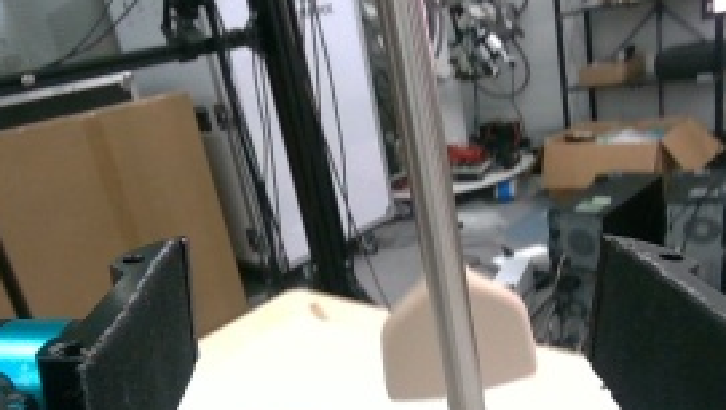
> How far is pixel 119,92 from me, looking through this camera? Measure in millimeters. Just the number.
2170
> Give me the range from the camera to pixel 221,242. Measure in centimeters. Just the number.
227.0
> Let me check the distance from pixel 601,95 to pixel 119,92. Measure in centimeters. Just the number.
238.8
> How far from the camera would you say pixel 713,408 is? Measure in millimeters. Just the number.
74
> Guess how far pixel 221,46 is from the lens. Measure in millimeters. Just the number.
1410
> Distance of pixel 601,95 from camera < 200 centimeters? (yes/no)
no
